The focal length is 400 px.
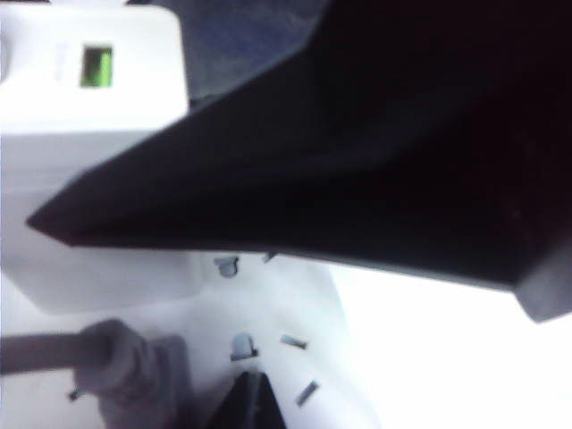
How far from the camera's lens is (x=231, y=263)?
117 millimetres

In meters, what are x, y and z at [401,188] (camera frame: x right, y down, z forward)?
(0.016, -0.004, 0.058)

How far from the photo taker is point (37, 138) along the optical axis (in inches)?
2.07

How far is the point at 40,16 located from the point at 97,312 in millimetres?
75

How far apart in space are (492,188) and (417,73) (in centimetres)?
3.2

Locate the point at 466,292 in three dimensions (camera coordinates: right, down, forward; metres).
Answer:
(0.054, 0.024, 0.127)

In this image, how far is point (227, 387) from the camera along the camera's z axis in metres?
0.10

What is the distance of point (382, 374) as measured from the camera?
109mm

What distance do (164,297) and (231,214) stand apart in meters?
0.06

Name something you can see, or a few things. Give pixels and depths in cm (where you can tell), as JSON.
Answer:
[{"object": "grey plug", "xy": [133, 366]}, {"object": "charger", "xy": [89, 107], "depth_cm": 5.5}]

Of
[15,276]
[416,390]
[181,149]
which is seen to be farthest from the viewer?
[416,390]

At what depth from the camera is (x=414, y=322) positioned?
11.9 centimetres

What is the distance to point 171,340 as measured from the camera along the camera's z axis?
10.3 centimetres

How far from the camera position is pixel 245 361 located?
10.4cm

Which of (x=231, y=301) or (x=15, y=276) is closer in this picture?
(x=15, y=276)

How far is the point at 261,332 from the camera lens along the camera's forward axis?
0.11 metres

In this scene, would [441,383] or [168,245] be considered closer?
[168,245]
